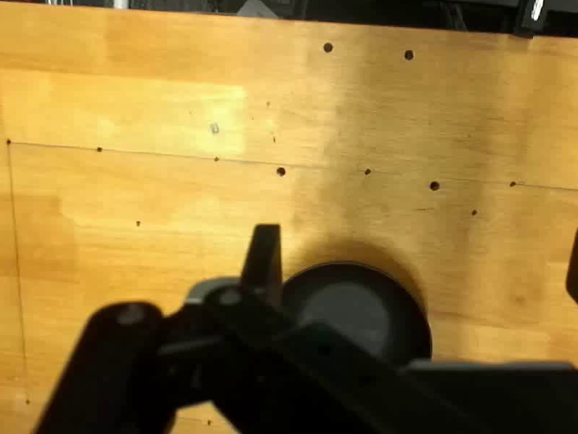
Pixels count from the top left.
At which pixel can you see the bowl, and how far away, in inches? (365, 313), 22 inches
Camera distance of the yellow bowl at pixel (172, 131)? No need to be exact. I can't answer that: there isn't a yellow bowl in the photo.
